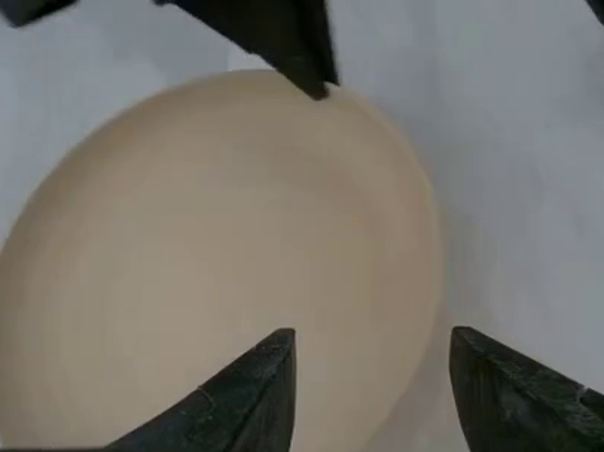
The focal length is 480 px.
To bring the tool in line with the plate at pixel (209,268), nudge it left.
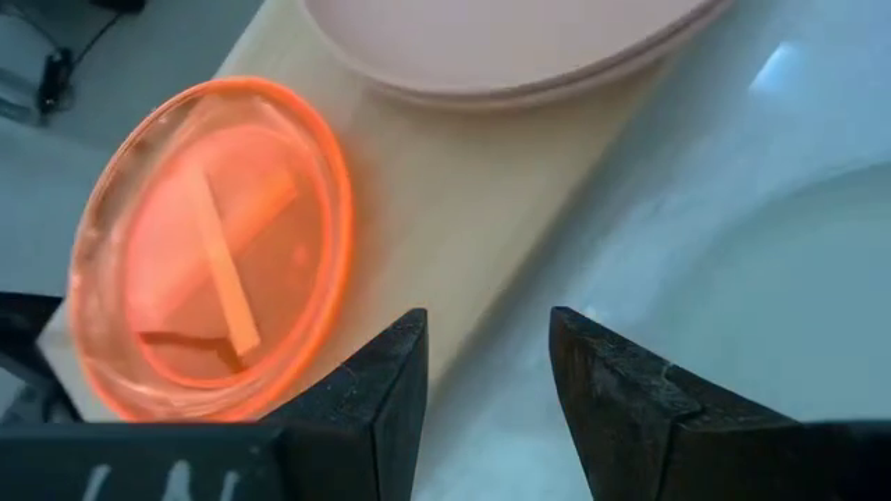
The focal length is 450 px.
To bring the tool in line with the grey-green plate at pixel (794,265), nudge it right.
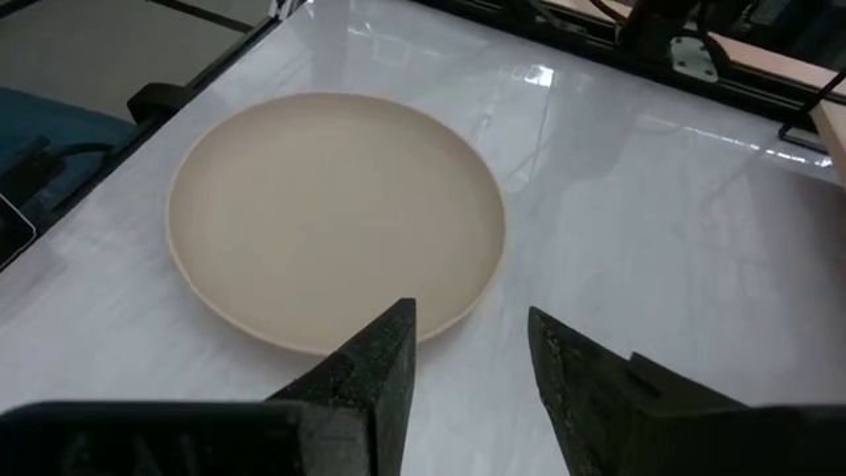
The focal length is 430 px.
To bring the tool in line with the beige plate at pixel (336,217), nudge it left.
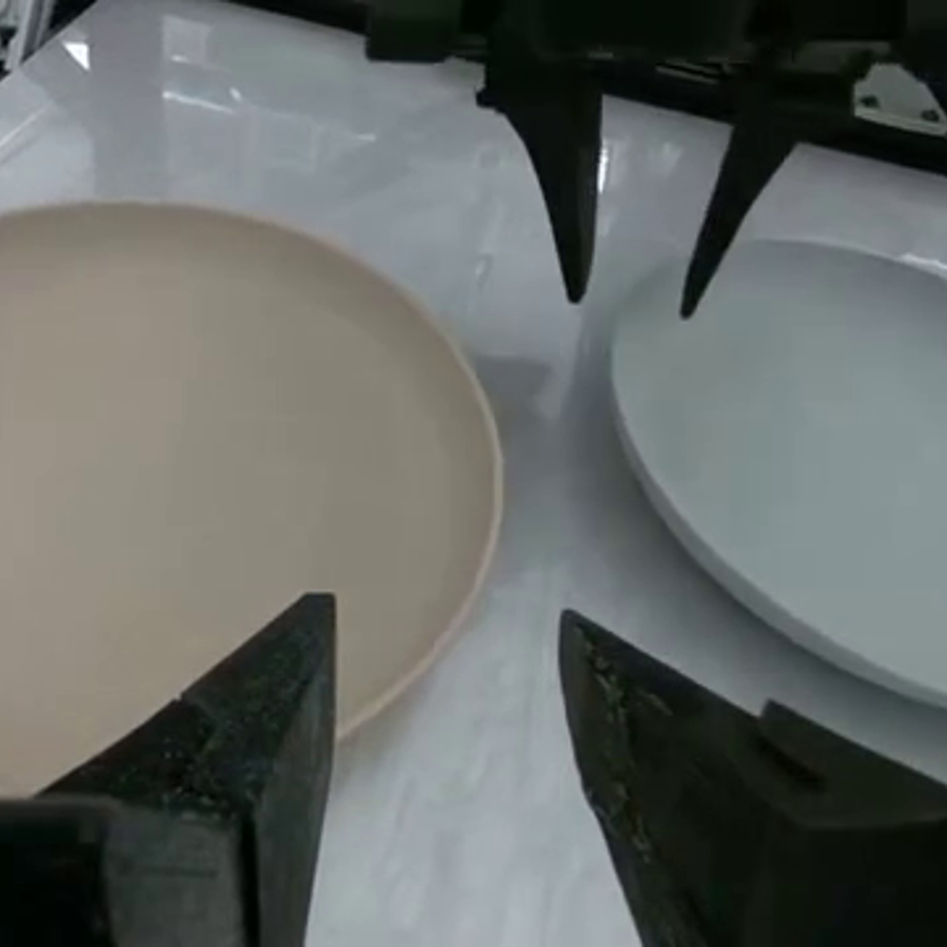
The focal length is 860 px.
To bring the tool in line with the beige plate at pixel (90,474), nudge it left.
